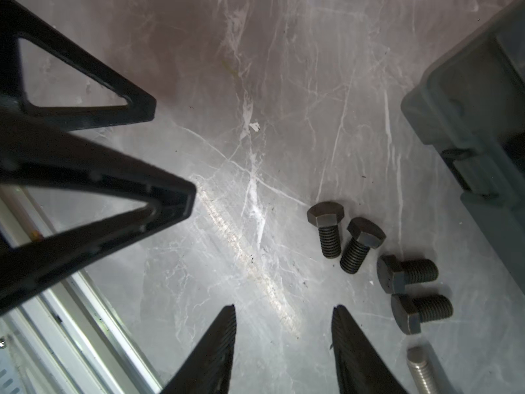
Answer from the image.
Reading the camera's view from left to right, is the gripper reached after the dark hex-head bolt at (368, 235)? no
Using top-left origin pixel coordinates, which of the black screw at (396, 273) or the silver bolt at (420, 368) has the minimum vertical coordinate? the black screw
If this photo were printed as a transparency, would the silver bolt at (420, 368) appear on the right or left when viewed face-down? left
